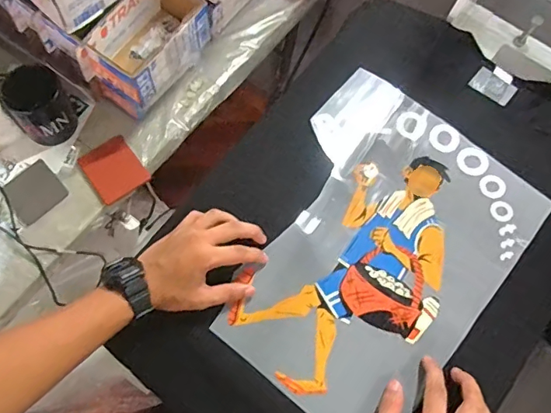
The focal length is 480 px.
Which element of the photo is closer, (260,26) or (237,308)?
(237,308)

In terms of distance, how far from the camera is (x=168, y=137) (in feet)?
2.429

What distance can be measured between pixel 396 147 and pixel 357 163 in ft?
0.181

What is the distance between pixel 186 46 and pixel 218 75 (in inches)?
5.77

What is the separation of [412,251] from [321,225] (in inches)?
4.27

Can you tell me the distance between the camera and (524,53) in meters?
0.831

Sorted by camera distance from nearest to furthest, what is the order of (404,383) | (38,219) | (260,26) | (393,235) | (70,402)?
(404,383) < (393,235) < (38,219) < (70,402) < (260,26)

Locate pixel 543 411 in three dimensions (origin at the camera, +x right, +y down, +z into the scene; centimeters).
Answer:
(33.4, 25.9, 63.9)

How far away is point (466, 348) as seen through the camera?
54.5 cm

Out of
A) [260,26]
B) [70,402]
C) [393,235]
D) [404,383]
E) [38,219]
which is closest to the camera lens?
[404,383]

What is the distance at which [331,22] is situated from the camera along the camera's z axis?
1042 mm

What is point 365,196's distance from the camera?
0.590 meters

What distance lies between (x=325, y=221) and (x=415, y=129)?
172 mm

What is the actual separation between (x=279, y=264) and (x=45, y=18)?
449 millimetres

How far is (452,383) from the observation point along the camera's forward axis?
0.530 m

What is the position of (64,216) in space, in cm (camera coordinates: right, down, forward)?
(-31.4, 1.4, 68.1)

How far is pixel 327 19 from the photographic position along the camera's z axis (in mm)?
1041

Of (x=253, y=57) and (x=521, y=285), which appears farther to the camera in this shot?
(x=253, y=57)

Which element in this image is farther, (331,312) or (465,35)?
(465,35)

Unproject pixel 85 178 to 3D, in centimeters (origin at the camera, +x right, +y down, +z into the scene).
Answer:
(-29.3, -4.2, 70.9)

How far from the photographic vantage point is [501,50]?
0.827 m

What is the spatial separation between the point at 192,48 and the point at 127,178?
211 mm

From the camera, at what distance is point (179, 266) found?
48.3cm
